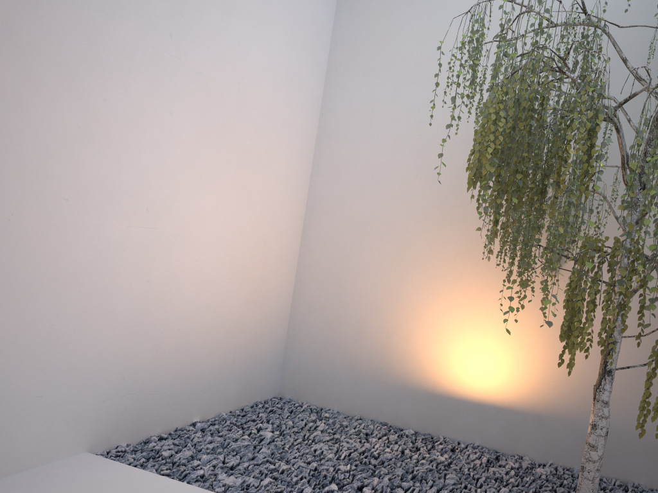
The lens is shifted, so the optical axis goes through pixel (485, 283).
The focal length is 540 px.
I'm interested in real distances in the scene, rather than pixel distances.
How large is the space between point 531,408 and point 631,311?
0.90 metres

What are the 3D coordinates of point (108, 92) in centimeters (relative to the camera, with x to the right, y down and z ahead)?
(-171, -87, 245)

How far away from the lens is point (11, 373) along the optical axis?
7.42ft

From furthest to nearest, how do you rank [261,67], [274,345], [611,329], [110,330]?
[274,345], [261,67], [110,330], [611,329]

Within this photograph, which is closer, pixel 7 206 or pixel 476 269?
pixel 7 206

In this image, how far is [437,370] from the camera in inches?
146

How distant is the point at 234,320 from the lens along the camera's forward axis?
11.4 feet

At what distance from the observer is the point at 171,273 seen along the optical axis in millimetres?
2952

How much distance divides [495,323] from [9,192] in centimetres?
254

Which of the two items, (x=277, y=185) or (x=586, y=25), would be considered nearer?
(x=586, y=25)

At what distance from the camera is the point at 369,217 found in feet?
12.7

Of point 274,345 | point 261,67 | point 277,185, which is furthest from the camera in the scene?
point 274,345

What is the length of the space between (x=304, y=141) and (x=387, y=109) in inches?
24.9

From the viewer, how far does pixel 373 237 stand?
386 cm

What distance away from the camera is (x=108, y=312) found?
2639 millimetres

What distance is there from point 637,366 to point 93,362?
273 centimetres

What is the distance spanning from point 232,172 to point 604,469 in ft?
9.73

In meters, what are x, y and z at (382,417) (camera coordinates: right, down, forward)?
(-0.69, 0.96, 3.84)

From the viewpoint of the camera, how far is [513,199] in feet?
6.61

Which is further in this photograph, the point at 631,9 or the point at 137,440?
the point at 631,9

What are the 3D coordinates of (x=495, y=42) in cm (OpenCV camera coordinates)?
(6, -161, 361)

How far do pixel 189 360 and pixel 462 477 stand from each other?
1753 mm

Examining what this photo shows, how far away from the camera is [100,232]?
8.30 ft
